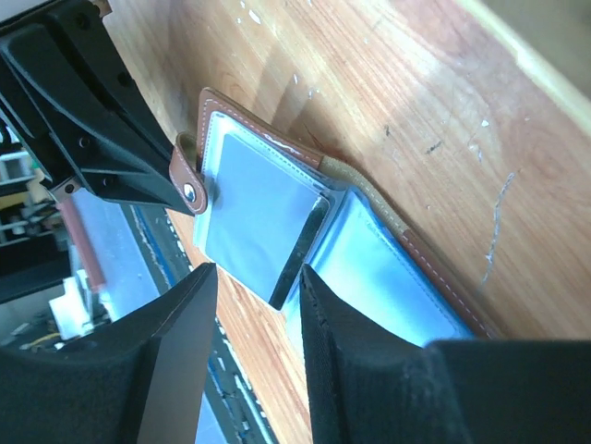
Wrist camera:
* **point (51,237) vs point (406,269) closest:** Point (406,269)
* **viewer distance to point (235,33):** 7.6 inches
* **camera depth of point (303,147):** 6.0 inches
* **camera-nearest of point (281,82) and point (50,254):** Point (281,82)
* **point (16,78) observed depth:** 7.2 inches
